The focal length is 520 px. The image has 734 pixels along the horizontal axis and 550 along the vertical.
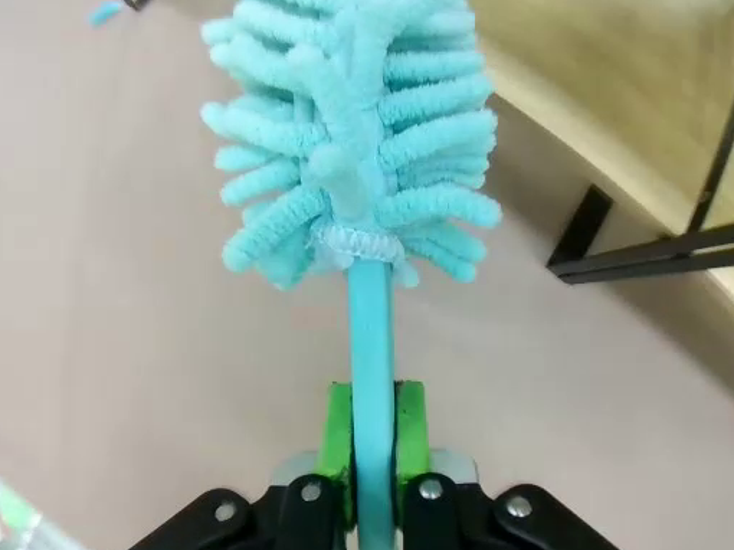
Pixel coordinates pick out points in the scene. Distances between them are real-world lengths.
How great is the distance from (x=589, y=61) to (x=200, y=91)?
0.918ft

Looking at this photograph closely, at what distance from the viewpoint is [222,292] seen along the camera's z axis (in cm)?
36.0

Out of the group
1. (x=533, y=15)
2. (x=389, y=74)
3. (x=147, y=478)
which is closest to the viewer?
(x=389, y=74)

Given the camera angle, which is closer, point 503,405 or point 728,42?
point 728,42

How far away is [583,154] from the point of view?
21.2 centimetres

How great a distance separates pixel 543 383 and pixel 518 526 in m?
0.304

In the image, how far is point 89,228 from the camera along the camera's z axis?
1.170 feet

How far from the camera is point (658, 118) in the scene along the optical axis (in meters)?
0.217

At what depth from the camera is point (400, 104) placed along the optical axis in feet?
0.346

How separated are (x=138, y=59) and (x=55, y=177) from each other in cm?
11.6

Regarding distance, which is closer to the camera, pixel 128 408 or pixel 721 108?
pixel 721 108

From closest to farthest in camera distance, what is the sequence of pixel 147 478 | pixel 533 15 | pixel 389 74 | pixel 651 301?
pixel 389 74, pixel 533 15, pixel 147 478, pixel 651 301

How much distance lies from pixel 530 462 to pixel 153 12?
472mm

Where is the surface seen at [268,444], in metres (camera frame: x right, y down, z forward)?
(-0.071, 0.121, 0.355)

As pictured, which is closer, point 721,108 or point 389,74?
point 389,74

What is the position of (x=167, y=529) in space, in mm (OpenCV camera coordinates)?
(-39, 49, 87)

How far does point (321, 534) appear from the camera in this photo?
86mm

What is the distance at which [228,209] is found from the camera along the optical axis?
0.363m

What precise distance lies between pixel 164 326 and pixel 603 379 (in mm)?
335

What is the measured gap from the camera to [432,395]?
0.364 meters

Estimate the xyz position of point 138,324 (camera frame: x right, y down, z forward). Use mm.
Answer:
(-168, 36, 355)

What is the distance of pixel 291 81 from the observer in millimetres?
104

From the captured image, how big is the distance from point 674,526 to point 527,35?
16.46 inches
